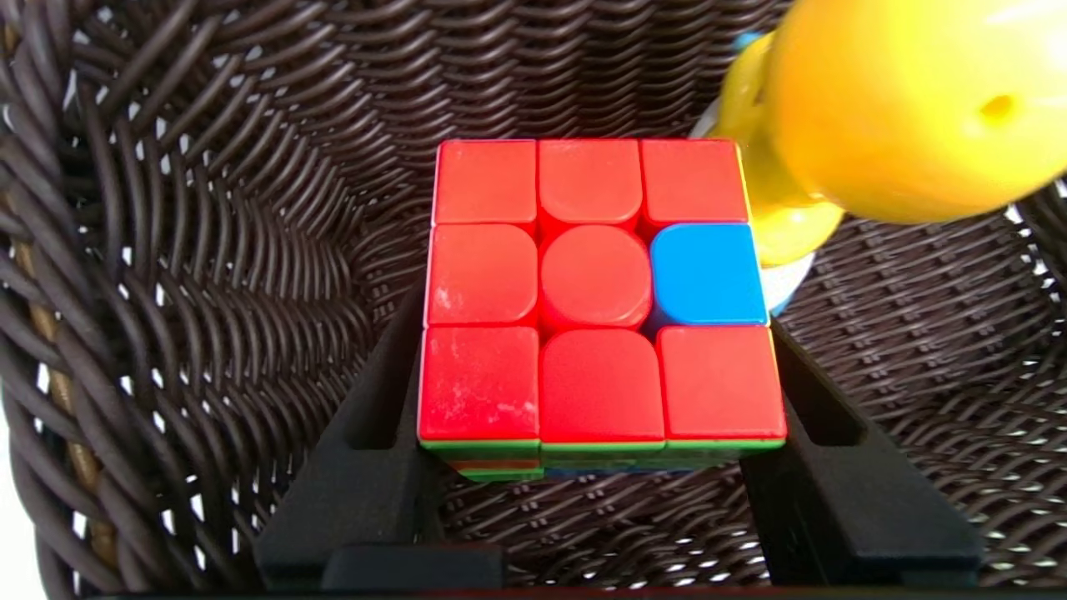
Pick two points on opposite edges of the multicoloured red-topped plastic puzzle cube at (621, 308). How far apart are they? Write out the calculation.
True size ≈ 5.7 cm
Opposite edges: (425, 311), (764, 306)
Size in pixels = √((764 − 425)² + (311 − 306)²) = 339 px
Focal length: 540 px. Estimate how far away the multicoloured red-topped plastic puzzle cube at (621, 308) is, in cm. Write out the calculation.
Depth = focal length × true size / size in pixels = 540 × 5.7 / 339 = 9.1 cm
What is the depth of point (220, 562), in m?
0.092
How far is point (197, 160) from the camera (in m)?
0.112
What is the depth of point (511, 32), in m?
0.130
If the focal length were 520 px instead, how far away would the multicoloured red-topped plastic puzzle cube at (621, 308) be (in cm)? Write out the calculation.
Depth = focal length × true size / size in pixels = 520 × 5.7 / 339 = 8.7 cm
